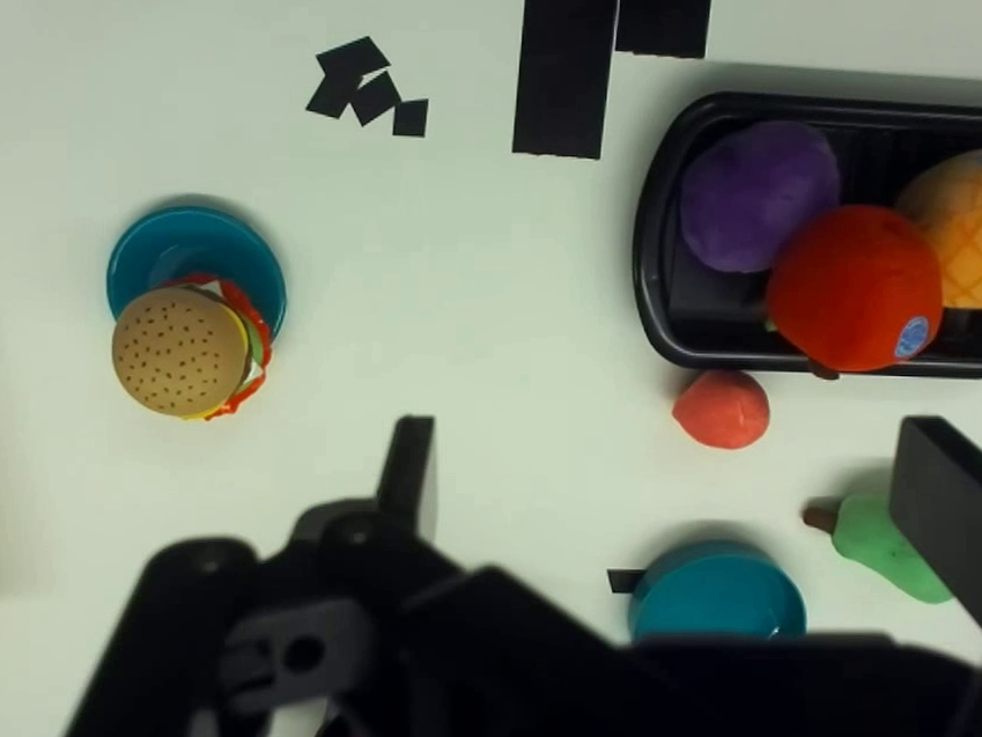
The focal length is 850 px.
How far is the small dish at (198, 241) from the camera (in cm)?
48.2
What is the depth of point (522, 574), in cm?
56.1
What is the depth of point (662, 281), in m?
0.478
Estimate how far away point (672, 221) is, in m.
0.469
